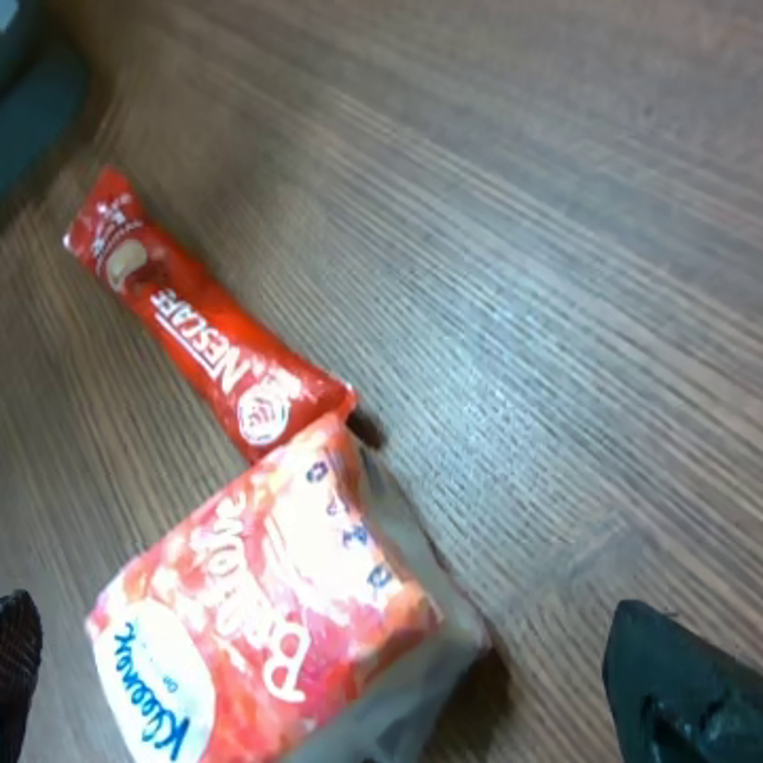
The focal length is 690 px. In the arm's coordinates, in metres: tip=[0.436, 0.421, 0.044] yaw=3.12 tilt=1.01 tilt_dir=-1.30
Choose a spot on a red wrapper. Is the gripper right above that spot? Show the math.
Red wrapper: at (265, 388)
Spot straight below the gripper: (378, 652)
Offset right in the picture ≈ -0.034 m
Offset up in the picture ≈ 0.065 m
Picture right, in the arm's axes = (cos(yaw), sin(yaw)) = (cos(3.12), sin(3.12)) = (-1.000, 0.022)
Picture up, in the arm's axes = (-sin(yaw), cos(yaw)) = (-0.022, -1.000)
Move = offset right × picture right + offset up × picture up = -0.034 × (-1.000, 0.022) + 0.065 × (-0.022, -1.000) = (0.033, -0.066) m
New position = tip + move = (0.436, 0.421) + (0.033, -0.066) = (0.469, 0.355) m
Length of the move = √(0.033² + (-0.066)²) = 0.074 m
Lined up (within 0.02 m)? 0.074 ≥ 0.02, so no
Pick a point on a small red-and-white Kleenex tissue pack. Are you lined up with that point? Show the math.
Small red-and-white Kleenex tissue pack: at (289, 634)
Spot straight below the gripper: (378, 652)
Offset right in the picture ≈ -0.015 m
Offset up in the picture ≈ 0.004 m
Picture right, in the arm's axes = (cos(yaw), sin(yaw)) = (cos(3.12), sin(3.12)) = (-1.000, 0.022)
Picture up, in the arm's axes = (-sin(yaw), cos(yaw)) = (-0.022, -1.000)
Move = offset right × picture right + offset up × picture up = -0.015 × (-1.000, 0.022) + 0.004 × (-0.022, -1.000) = (0.015, -0.004) m
New position = tip + move = (0.436, 0.421) + (0.015, -0.004) = (0.451, 0.417) m
Length of the move = √(0.015² + (-0.004)²) = 0.016 m
Lined up (within 0.02 m)? 0.016 < 0.02, so yes
